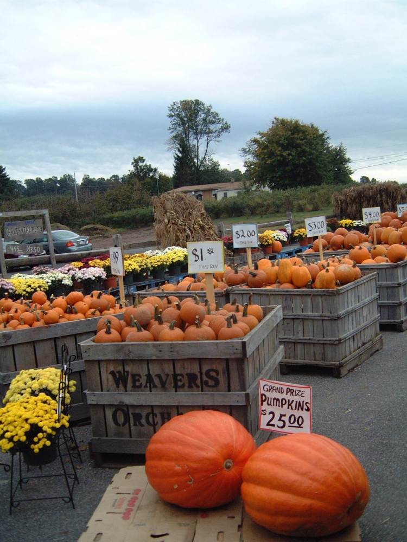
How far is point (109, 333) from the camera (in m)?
3.90
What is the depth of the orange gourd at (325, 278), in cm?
572.3
